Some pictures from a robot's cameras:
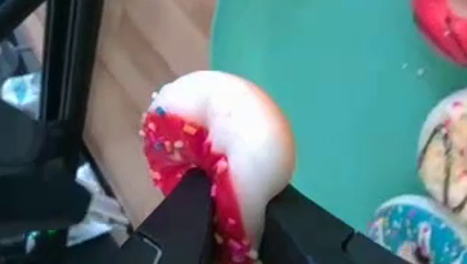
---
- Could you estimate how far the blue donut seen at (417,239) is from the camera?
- 19.6 cm
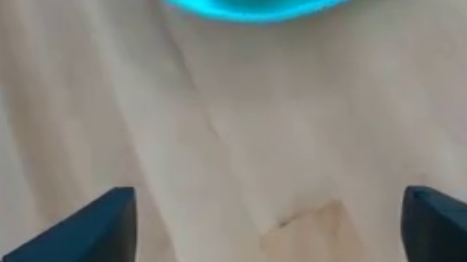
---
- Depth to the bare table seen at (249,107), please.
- 27.4 cm
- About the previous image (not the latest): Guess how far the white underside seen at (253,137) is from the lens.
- 9.4 cm
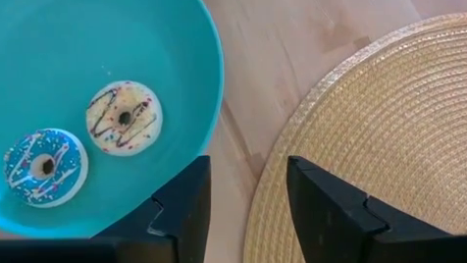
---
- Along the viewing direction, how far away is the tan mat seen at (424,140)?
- 21.9 cm
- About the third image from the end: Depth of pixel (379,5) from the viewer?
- 20.0 cm
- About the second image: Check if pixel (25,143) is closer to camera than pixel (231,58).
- nope
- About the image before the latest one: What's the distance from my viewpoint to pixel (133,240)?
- 10.3 cm
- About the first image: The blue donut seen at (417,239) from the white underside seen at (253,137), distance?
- 12.7 cm
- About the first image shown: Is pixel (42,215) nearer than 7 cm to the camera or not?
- nope
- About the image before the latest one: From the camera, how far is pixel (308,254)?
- 25.5 cm
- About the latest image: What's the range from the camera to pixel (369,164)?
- 21.6 cm
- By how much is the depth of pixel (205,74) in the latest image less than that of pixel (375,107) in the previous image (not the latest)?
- 3.8 cm
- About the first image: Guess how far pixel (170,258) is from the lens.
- 6.7 cm
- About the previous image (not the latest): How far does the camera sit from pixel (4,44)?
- 35.5 cm
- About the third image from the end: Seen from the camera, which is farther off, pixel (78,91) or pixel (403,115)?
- pixel (78,91)
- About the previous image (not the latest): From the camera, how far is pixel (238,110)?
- 27.7 cm
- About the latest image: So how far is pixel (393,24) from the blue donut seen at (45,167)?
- 26.0 cm
